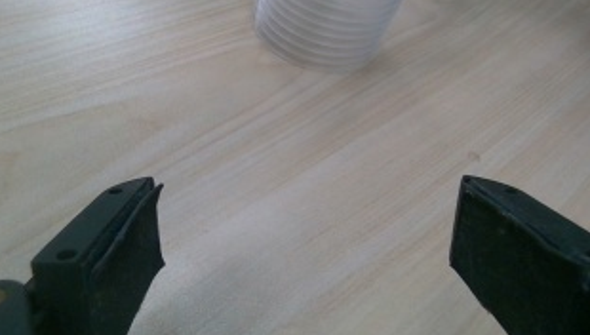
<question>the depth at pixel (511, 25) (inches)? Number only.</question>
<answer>11.4</answer>
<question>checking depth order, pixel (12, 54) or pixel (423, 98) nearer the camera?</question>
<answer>pixel (12, 54)</answer>
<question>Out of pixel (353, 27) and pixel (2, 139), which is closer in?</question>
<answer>pixel (2, 139)</answer>
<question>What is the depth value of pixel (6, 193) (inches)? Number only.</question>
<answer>5.3</answer>
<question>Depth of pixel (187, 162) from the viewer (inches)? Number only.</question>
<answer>6.3</answer>
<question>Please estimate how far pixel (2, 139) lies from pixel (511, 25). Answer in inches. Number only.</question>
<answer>12.0</answer>
